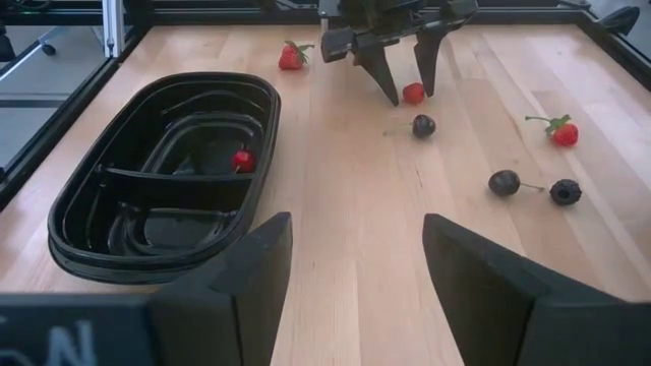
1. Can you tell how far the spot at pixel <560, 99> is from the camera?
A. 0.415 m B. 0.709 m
A
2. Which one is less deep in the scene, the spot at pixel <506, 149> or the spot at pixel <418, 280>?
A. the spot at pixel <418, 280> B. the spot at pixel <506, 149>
A
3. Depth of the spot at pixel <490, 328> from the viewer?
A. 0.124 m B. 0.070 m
B
